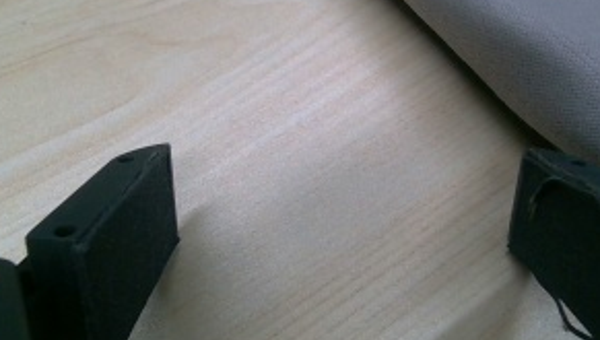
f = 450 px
In terms of depth, which comes first from the camera: the surface at (110, 295) or the folded grey garment at pixel (582, 17)?
=> The surface at (110, 295)
what is distance of the surface at (262, 58) to the camera
=> 5.0 inches
Identify the one closer to the camera: the surface at (559, 75) or the surface at (260, 77).
=> The surface at (559, 75)
